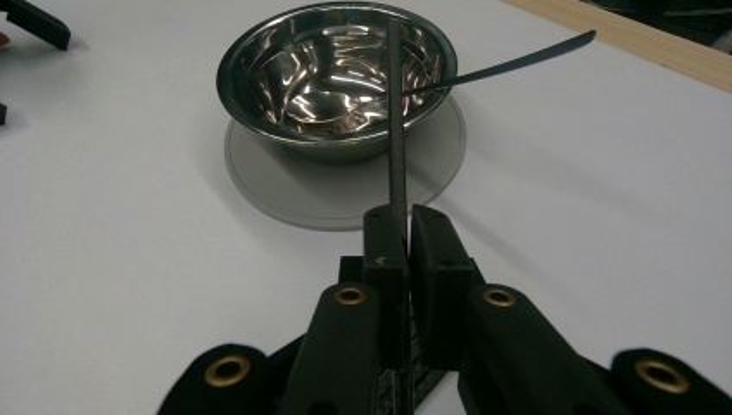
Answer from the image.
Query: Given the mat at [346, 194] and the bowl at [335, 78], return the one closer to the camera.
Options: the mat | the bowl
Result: the mat
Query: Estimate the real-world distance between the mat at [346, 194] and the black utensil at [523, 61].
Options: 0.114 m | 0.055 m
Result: 0.114 m
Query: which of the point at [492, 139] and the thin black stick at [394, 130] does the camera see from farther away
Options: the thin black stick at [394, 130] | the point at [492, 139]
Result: the point at [492, 139]
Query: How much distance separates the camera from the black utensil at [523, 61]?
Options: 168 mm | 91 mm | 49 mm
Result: 168 mm
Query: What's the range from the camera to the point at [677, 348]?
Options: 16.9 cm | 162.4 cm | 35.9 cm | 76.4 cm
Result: 16.9 cm
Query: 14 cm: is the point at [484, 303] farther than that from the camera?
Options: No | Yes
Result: No
